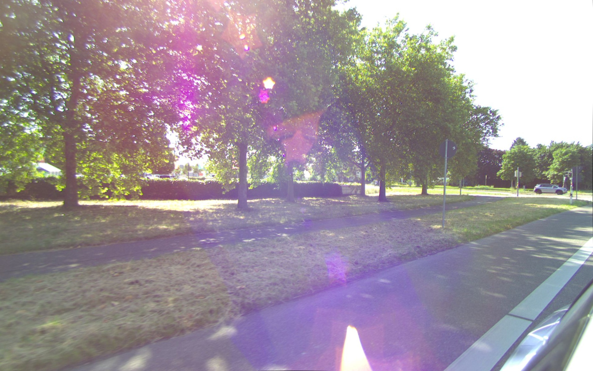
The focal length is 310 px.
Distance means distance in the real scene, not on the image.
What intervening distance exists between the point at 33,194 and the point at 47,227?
18.1 metres

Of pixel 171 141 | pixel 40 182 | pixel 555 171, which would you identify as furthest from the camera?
pixel 555 171

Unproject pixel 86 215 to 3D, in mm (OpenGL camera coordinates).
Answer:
(-8881, -1381, -13238)

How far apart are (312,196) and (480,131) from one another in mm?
19287

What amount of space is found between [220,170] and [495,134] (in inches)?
1205

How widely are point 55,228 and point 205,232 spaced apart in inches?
181

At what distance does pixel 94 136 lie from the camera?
12892 mm

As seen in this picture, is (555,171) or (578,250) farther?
(555,171)

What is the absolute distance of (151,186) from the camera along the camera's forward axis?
2697 cm

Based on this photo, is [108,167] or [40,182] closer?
[108,167]

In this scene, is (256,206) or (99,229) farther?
(256,206)

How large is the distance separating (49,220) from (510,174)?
8431 cm

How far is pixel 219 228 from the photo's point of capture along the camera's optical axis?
32.7 ft

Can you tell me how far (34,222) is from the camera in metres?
11.0

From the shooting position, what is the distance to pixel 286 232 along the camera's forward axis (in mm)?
9751

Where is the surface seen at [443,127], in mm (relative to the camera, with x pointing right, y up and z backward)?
(10096, 3485, -20485)

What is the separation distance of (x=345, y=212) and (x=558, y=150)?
270 feet

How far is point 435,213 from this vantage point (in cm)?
1577

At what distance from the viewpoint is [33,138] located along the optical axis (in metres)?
18.4

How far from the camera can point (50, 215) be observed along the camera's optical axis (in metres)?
13.2

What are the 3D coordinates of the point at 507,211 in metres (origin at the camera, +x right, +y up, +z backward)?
(11.10, -1.48, -15.83)

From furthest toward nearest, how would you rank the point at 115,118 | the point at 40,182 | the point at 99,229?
the point at 40,182 → the point at 115,118 → the point at 99,229

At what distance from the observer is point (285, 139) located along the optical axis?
604 inches
